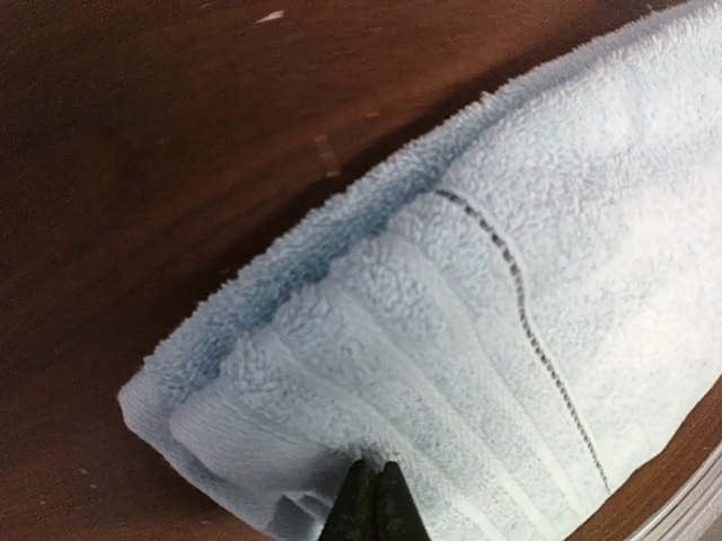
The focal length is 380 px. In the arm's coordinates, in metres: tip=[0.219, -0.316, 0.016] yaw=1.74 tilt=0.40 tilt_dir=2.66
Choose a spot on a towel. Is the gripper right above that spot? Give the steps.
Towel: at (492, 318)
Spot straight below the gripper: (366, 459)
Offset right in the image ≈ 0.029 m
Offset up in the image ≈ 0.044 m
Image right, in the arm's axes = (cos(yaw), sin(yaw)) = (cos(1.74), sin(1.74)) = (-0.168, 0.986)
Image up, in the arm's axes = (-sin(yaw), cos(yaw)) = (-0.986, -0.168)
Move = offset right × image right + offset up × image up = 0.029 × (-0.168, 0.986) + 0.044 × (-0.986, -0.168) = (-0.048, 0.021) m
New position = tip + move = (0.219, -0.316) + (-0.048, 0.021) = (0.171, -0.295) m
Length of the move = √((-0.048)² + 0.021²) = 0.052 m
Lined up (within 0.02 m)? 0.052 ≥ 0.02, so no
